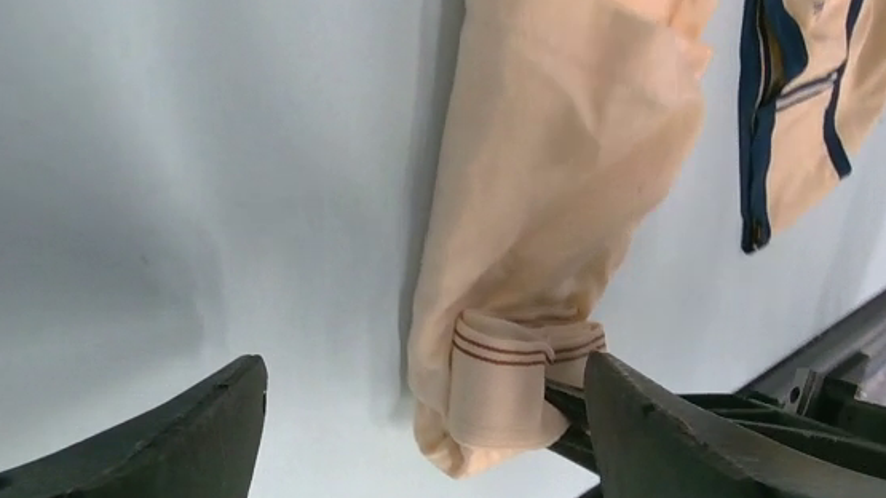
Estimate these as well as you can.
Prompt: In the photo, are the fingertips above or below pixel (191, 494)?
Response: above

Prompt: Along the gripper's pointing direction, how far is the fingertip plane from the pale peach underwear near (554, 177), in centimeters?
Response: 6.7

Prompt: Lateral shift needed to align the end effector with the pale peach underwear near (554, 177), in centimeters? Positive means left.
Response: -4.0

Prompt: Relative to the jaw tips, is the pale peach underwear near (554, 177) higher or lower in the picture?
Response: higher

